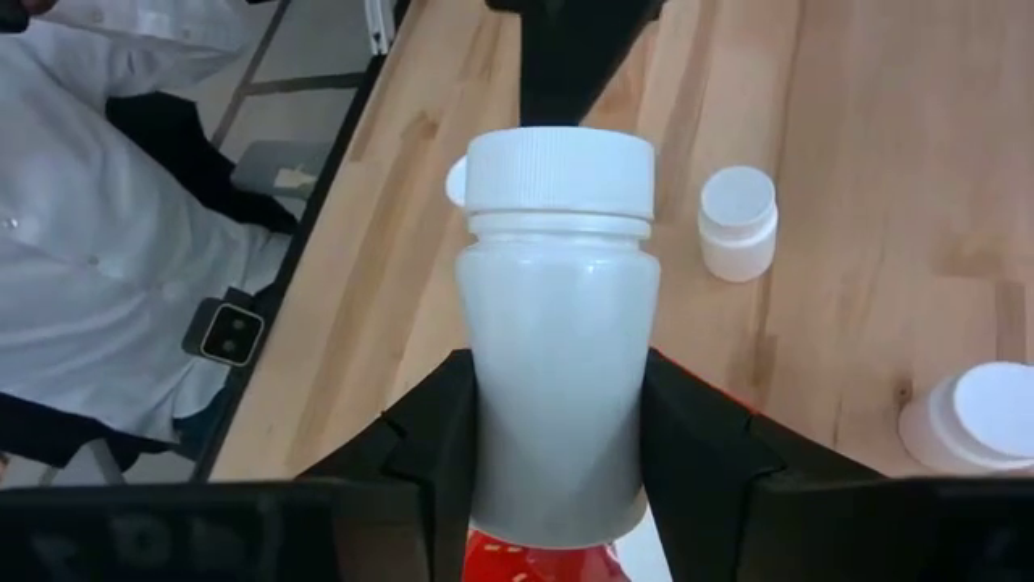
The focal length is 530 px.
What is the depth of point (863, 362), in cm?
27.8
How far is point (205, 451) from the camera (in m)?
0.428
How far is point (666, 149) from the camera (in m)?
0.373
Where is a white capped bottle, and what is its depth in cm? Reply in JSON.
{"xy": [558, 340], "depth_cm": 8.3}
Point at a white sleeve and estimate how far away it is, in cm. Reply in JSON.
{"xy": [113, 178], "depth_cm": 70.6}
